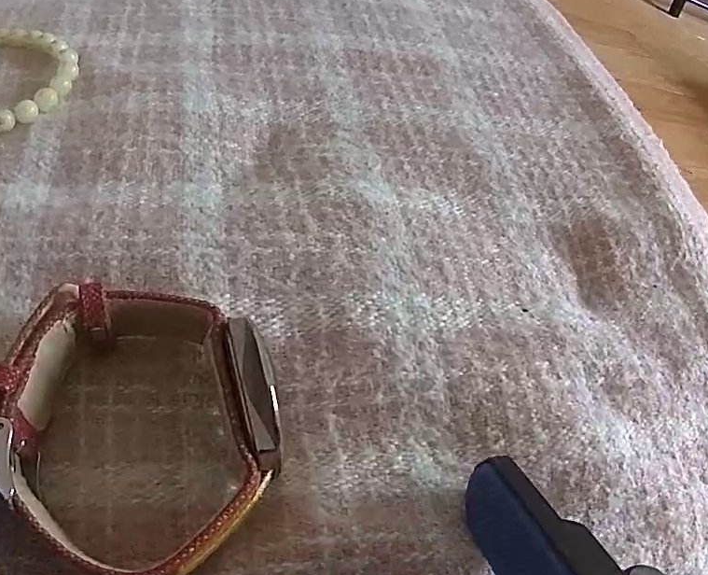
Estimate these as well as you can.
[INFO] camera range to the red-strapped watch at (136, 431) (millimeters): 111
[INFO] depth reading for the spot at (475, 278) (millimeters): 155
[INFO] 3D dist the spot at (547, 313) to the red-strapped watch at (136, 431) (millimeters): 110
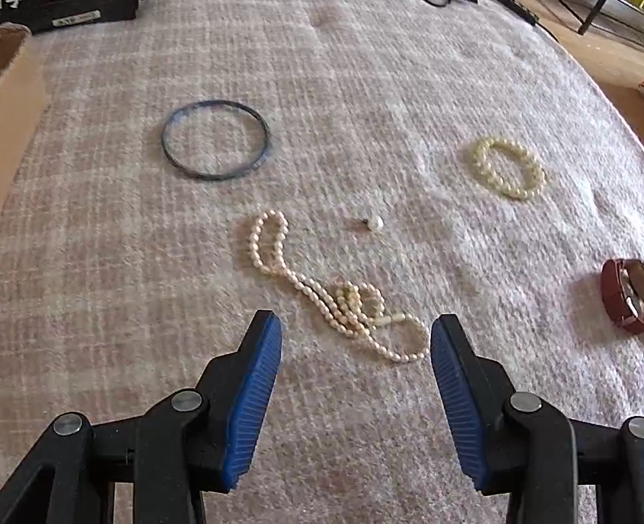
[INFO] camera range to the red-strapped watch at (631, 295) (millimeters): 246
[INFO] depth reading for the loose pearl at (373, 223) (millimeters): 232
[INFO] 3D dist the spot at (239, 247) to the red-strapped watch at (631, 295) (millimeters): 280
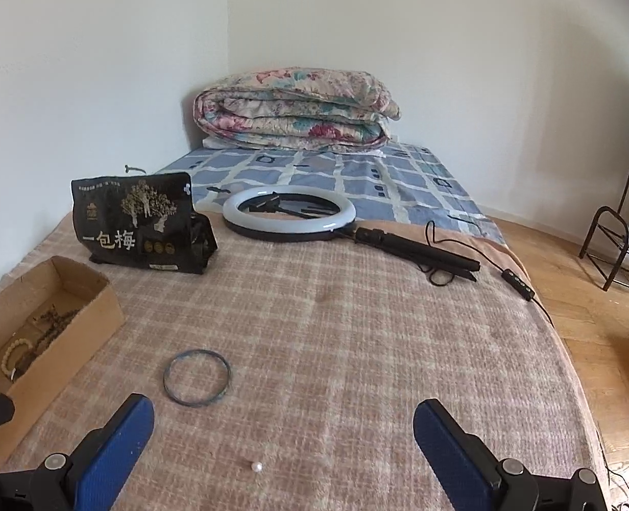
[INFO] camera range to the folded quilt at (296, 111) (millimeters): 1059
[INFO] depth reading for the small pearl at (256, 467) (millimeters): 202
[INFO] 3D dist the small pearl at (256, 467) to the folded quilt at (296, 111) (millimeters): 1100
